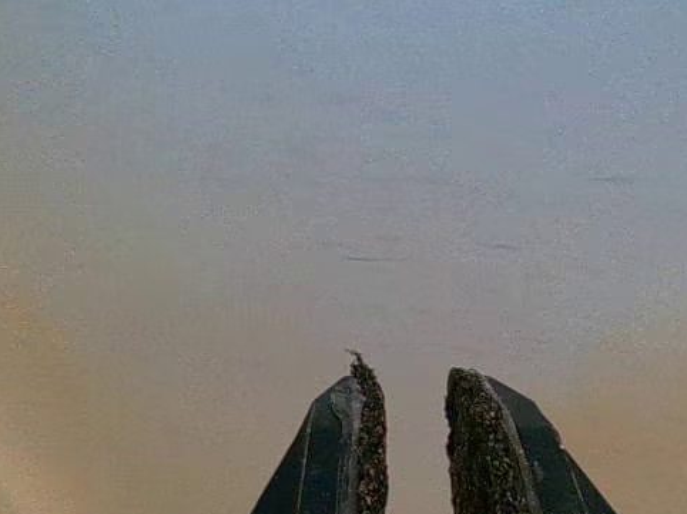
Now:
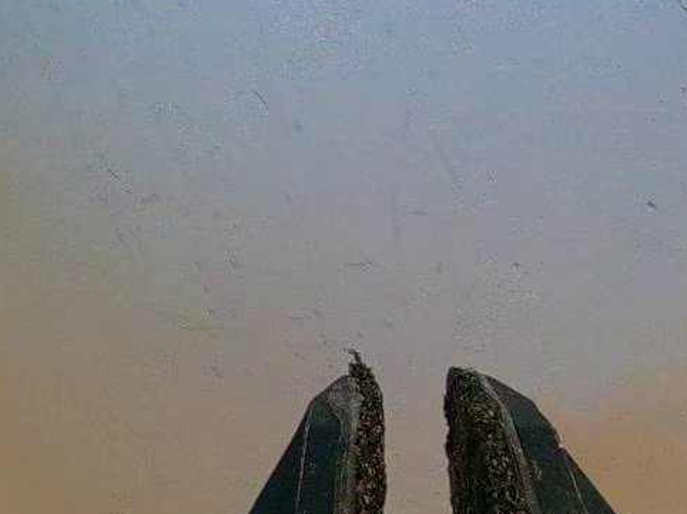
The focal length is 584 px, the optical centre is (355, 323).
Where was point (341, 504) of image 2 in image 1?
on the gripper
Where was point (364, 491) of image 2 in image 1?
on the gripper
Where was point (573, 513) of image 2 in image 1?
on the gripper
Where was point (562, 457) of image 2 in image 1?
on the gripper
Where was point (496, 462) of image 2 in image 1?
on the gripper
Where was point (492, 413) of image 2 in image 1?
on the gripper
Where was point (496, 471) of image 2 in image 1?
on the gripper
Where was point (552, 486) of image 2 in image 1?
on the gripper
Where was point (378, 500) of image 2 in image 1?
on the gripper
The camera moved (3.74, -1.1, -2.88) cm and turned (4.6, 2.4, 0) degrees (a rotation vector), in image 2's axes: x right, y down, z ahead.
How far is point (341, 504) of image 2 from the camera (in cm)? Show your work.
In image 1: it moves with the camera, so can't triangulate
Estimated depth ≈ 7.5 cm
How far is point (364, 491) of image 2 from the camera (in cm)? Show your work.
In image 1: it moves with the camera, so can't triangulate
Estimated depth ≈ 7.9 cm
